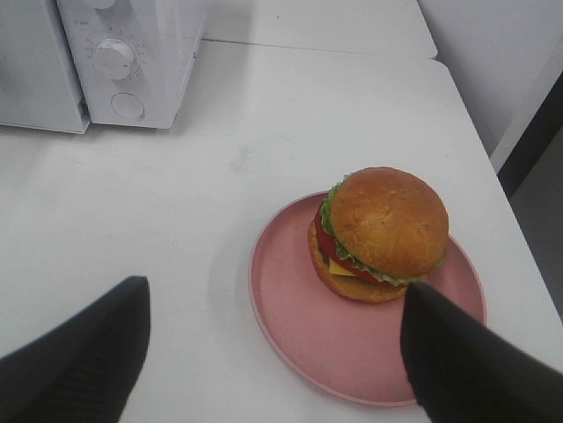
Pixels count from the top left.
Input: How far laterally do the gripper fingers have to travel to be aligned with the pink plate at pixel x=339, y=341? (in millimetres) Count left as positive.
Output: -49
Input: What's the forward offset of the burger from the fingertips along the tool axis? (in millimetres)
Output: 194
Input: How far ahead of the fingertips, along the gripper's axis, is the pink plate? (in millimetres)
Output: 183
Input: hmm, the burger... left of my hand or right?
Output: right
Input: Is the pink plate higher or lower than the gripper's aim point in the wrist camera, and by what distance? (in millimetres) Use signs: + is down.
Output: 160
